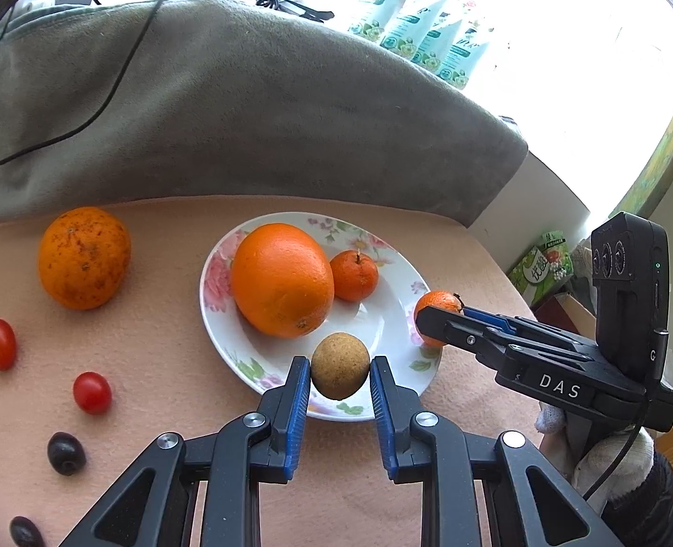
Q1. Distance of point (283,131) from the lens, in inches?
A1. Approximately 8.7 in.

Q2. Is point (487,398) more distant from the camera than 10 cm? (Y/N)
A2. Y.

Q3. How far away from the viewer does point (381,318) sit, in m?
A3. Approximately 0.230 m.

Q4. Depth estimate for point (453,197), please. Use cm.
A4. Approximately 38.4 cm.

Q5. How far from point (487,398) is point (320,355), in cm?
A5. Approximately 18.6 cm.

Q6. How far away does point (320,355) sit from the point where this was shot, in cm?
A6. Approximately 11.6 cm.

